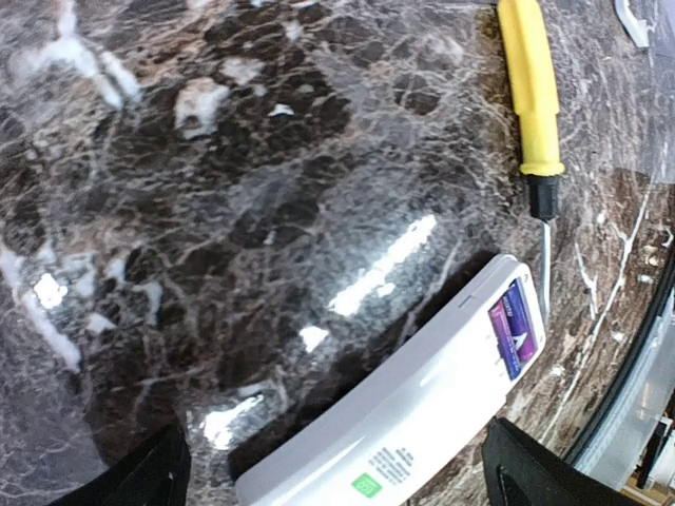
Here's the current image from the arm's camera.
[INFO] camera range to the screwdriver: 11 cm.
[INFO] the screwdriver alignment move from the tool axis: 8 cm to the right and 13 cm up.
